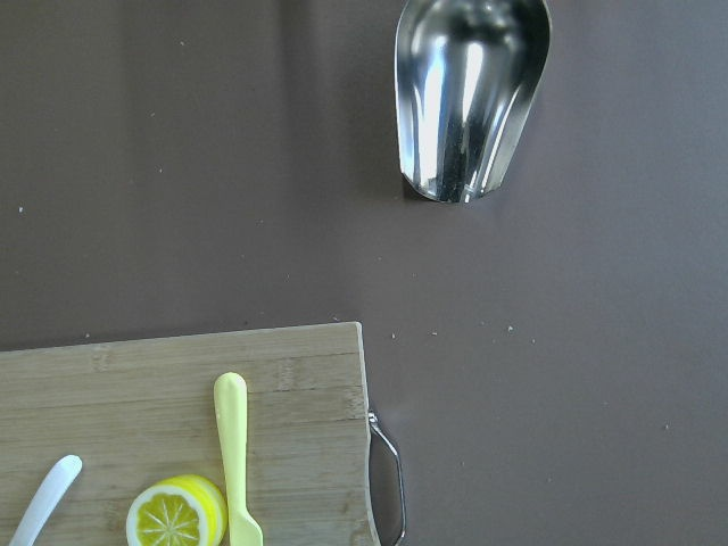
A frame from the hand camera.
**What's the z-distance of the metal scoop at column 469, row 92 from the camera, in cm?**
34.4 cm

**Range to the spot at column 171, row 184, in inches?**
15.3 in

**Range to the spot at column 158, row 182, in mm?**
390 mm

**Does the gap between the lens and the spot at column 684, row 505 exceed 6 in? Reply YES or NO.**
YES

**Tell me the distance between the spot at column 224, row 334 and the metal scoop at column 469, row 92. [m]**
0.233 m

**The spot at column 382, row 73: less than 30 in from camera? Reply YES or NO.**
YES

